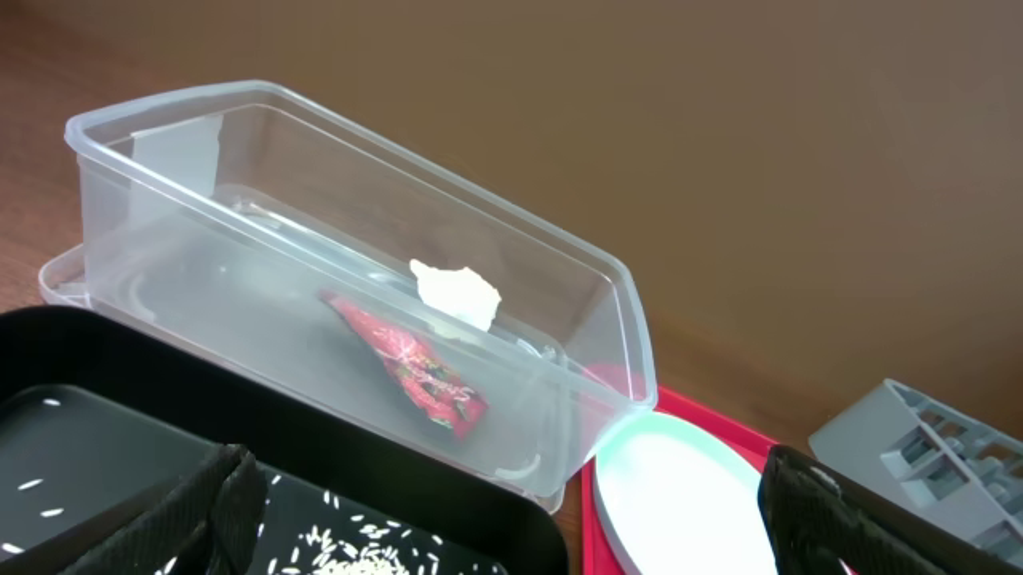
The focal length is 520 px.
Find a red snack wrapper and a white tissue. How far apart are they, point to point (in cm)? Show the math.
Red snack wrapper: pixel (441, 396), depth ≈ 28.2 cm
White tissue: pixel (456, 293), depth ≈ 37.7 cm
Gap in the image plane ≈ 5.6 cm
Depth gap = 37.7 - 28.2 = 9.5 cm
Straight-line distance = √(gap in the image plane² + depth gap²) = √(5.6² + 9.5²) = 11.0 cm
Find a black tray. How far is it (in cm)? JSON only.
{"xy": [154, 404], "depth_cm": 24.5}
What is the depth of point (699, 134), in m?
0.56
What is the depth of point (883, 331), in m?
0.66
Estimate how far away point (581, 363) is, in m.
0.40
